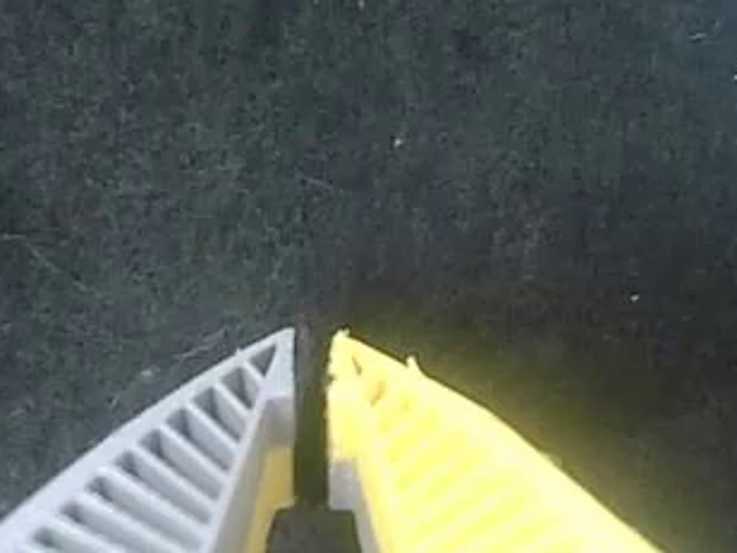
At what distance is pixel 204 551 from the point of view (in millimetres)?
91

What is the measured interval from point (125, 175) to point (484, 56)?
0.157ft

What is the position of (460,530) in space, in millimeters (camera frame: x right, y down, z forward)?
(8, 21, 95)

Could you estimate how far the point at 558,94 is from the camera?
13.5 centimetres

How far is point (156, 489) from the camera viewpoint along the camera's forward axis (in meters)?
0.10

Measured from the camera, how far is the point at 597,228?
13.4 cm

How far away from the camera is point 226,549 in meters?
0.10

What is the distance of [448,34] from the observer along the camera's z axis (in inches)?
5.35

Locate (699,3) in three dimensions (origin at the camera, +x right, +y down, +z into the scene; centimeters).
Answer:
(4.2, -3.5, 13.4)

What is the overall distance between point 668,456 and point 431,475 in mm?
43

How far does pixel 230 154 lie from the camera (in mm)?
138

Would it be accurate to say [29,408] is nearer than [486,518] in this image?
No

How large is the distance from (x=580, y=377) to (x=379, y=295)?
27 mm

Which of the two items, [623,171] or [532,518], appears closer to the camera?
[532,518]

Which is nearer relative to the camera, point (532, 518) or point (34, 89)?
point (532, 518)

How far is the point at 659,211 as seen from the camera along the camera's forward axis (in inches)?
5.29

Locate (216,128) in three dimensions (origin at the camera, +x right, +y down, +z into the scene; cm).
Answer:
(-1.9, -1.9, 13.8)

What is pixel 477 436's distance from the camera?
0.348 ft

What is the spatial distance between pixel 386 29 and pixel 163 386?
5.3cm
